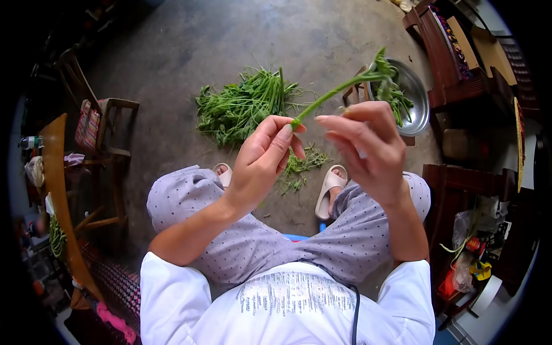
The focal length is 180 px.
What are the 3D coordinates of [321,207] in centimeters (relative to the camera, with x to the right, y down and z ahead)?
(18.9, 14.9, 74.2)

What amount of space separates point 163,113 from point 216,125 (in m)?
0.348

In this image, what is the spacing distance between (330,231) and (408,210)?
0.259 meters

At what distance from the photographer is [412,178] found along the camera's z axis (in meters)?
0.291

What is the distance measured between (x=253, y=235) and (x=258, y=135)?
0.342 m

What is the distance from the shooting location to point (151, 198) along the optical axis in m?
0.280

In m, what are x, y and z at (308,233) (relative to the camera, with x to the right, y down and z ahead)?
(0.148, 0.295, 0.828)

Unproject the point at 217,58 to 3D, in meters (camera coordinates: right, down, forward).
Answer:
(-0.308, -0.582, 0.728)

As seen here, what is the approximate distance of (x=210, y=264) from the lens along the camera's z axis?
1.092 feet

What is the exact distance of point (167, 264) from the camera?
0.221 m

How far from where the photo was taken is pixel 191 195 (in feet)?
1.051

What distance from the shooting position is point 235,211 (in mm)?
197

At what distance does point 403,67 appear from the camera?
1.325 ft

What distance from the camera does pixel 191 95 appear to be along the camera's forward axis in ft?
2.463

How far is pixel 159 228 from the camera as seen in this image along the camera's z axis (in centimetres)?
27.8

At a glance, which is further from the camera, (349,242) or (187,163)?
(187,163)

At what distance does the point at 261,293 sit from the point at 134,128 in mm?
1080

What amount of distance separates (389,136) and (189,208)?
0.332m

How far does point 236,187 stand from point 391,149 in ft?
0.532
